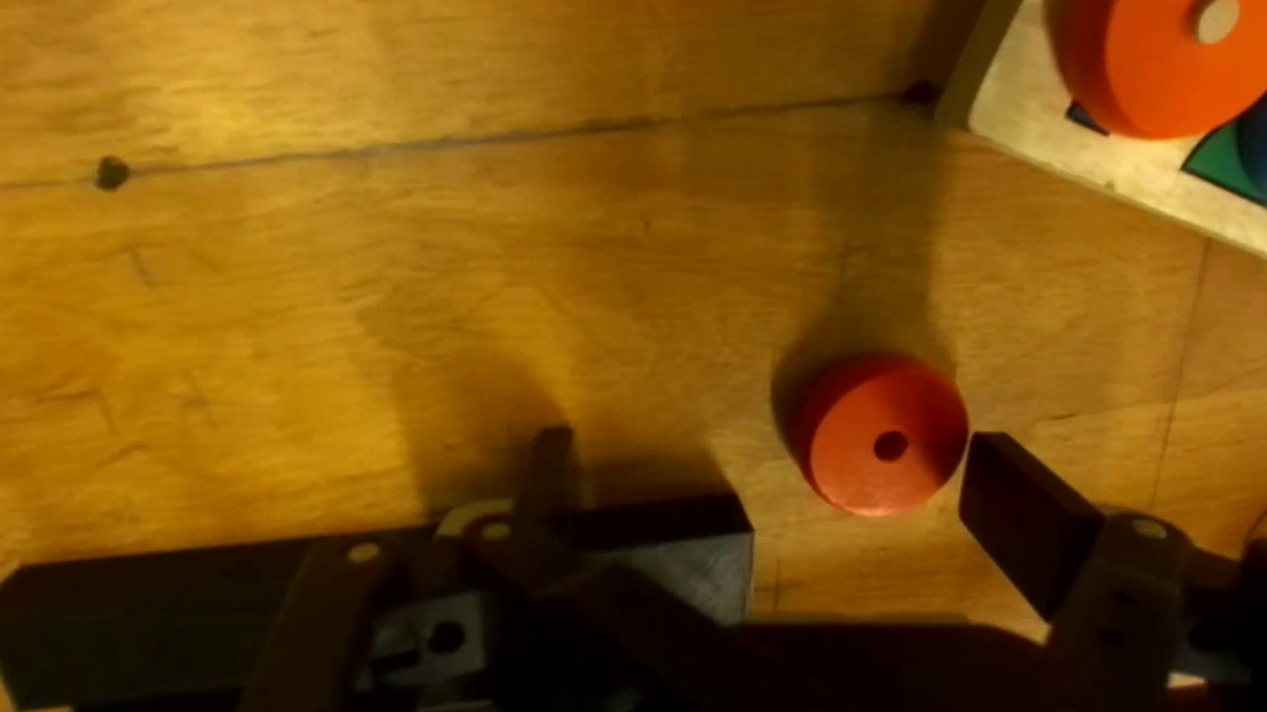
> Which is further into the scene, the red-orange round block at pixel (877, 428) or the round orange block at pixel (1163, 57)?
The red-orange round block.
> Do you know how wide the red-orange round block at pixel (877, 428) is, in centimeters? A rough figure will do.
4 centimeters.
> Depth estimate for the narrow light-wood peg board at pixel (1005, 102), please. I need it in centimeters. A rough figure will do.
13 centimeters.
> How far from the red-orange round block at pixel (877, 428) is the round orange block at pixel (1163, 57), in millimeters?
80 millimeters.
